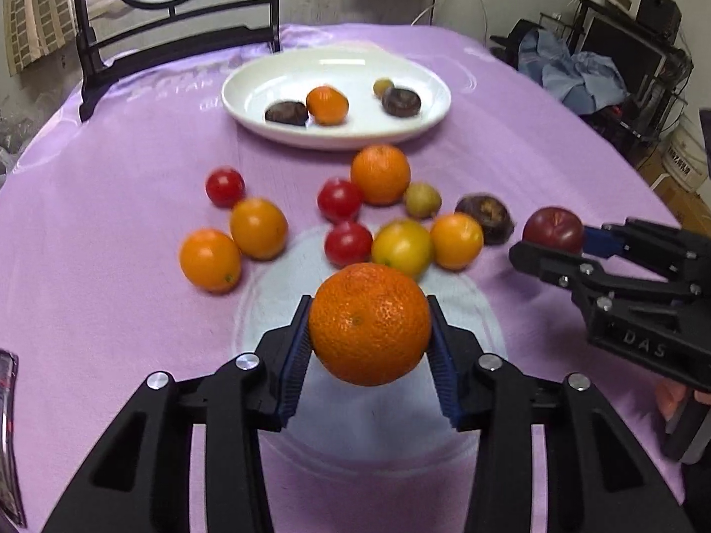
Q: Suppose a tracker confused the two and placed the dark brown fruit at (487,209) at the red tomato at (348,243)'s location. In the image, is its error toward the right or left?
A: Left
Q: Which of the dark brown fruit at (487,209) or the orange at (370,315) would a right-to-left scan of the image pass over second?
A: The orange
